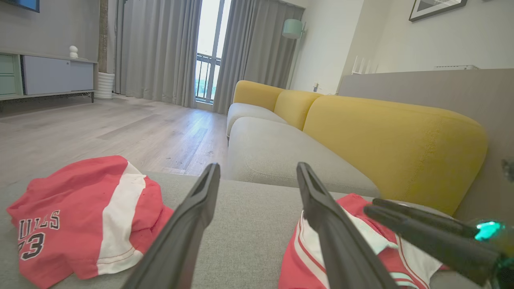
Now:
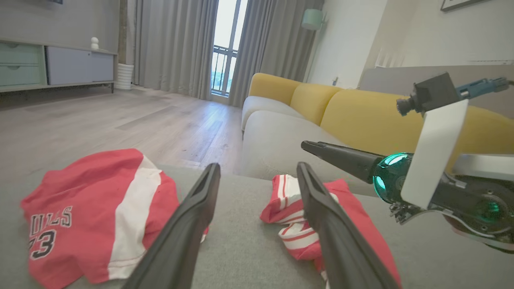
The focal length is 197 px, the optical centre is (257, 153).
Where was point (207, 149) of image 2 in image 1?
[192, 156]
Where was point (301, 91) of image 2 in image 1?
[284, 97]
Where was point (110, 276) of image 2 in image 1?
[99, 271]
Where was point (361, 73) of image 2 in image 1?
[339, 80]
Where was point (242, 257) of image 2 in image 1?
[224, 250]
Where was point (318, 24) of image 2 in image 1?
[298, 33]
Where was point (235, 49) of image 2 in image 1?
[218, 57]
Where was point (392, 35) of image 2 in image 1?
[366, 44]
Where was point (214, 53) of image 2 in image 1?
[197, 62]
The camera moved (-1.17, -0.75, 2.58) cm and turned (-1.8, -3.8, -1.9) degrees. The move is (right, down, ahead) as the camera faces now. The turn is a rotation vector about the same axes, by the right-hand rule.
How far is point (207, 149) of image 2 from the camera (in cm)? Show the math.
Match in image 1: (192, 156)
Lens distortion: small
Without the rotation = (192, 156) rotated by (1.8, 3.8, 1.9) degrees = (206, 148)
Shift in x = 206 - 207 = -1 px, too small to triangulate
Estimated depth ~ 148.9 cm
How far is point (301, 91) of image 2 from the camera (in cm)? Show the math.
Match in image 1: (284, 97)
Lens distortion: small
Without the rotation = (284, 97) rotated by (1.8, 3.8, 1.9) degrees = (300, 91)
Shift in x = 300 - 301 = -1 px, too small to triangulate
Estimated depth ~ 235.0 cm
